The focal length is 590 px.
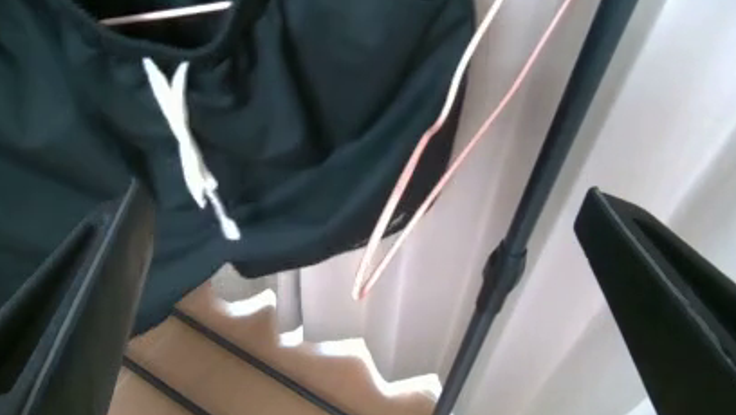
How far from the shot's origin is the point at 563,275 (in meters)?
0.829

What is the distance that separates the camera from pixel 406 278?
1022 mm

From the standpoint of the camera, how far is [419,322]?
3.709 ft

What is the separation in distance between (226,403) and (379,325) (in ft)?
1.294

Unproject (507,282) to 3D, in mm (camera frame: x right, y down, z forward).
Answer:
(124, 67, 525)

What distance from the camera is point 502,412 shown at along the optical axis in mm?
1197

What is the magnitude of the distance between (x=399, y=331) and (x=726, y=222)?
0.644m

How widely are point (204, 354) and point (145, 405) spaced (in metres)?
0.173

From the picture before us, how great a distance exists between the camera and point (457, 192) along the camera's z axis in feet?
2.831

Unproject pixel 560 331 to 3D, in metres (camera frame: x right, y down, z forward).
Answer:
(0.310, 0.201, 0.953)

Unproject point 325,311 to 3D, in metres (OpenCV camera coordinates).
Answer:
(-0.095, 0.231, 1.278)

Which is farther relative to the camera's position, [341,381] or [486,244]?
[341,381]

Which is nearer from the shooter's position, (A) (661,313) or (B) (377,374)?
(A) (661,313)

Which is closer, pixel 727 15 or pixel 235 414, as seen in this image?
pixel 727 15

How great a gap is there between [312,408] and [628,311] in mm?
1212

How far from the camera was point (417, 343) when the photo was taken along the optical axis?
3.934ft

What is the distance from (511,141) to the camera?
0.795m

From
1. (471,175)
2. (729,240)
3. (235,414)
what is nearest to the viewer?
(729,240)

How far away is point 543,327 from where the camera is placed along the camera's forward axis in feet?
3.079

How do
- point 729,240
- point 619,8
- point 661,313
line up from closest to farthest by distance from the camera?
point 661,313, point 619,8, point 729,240

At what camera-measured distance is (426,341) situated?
1195 millimetres

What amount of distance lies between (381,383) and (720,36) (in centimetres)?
100.0

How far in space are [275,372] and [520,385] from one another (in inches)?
21.51
